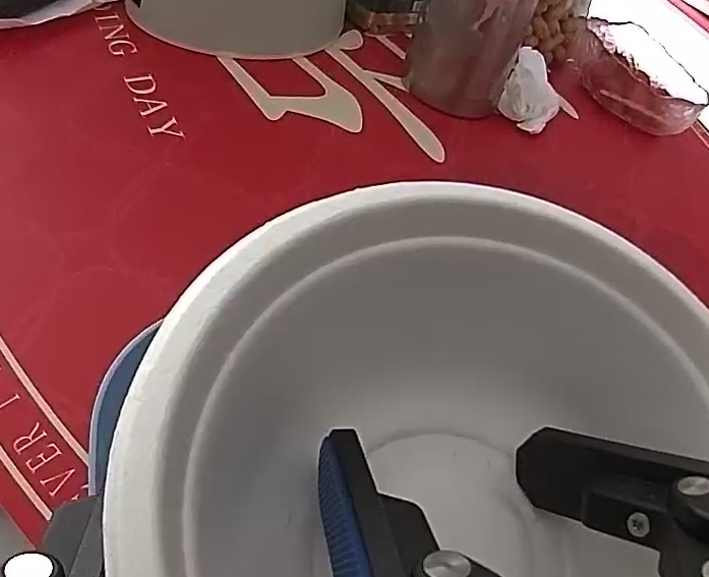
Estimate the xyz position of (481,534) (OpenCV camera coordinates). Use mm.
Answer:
(30, 54, 131)

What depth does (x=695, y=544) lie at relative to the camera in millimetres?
84

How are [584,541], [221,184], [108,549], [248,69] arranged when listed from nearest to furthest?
1. [108,549]
2. [584,541]
3. [221,184]
4. [248,69]

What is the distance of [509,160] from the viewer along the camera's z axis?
1.212 ft

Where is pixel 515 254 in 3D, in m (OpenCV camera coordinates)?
(0.034, -0.007, 0.128)

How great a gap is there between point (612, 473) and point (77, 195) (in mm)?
240

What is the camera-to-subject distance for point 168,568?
0.229 ft

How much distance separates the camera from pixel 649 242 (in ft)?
1.181

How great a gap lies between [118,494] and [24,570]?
0.70 inches

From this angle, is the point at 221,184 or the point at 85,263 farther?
the point at 221,184

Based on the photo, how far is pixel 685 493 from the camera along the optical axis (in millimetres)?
93

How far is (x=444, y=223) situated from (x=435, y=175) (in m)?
0.221

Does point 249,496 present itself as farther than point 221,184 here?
No

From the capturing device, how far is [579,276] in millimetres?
129

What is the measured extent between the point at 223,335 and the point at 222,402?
0.010 meters

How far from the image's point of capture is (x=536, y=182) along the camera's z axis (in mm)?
362

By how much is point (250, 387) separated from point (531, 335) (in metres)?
0.067

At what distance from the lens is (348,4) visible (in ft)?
1.411

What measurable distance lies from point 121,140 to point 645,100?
1.245 ft

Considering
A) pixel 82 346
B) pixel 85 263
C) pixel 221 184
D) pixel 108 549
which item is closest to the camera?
pixel 108 549

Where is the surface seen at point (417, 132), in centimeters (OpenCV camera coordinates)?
(3.9, -9.0, 36.0)

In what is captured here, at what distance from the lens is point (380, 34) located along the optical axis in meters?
0.438

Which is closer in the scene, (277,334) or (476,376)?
(277,334)
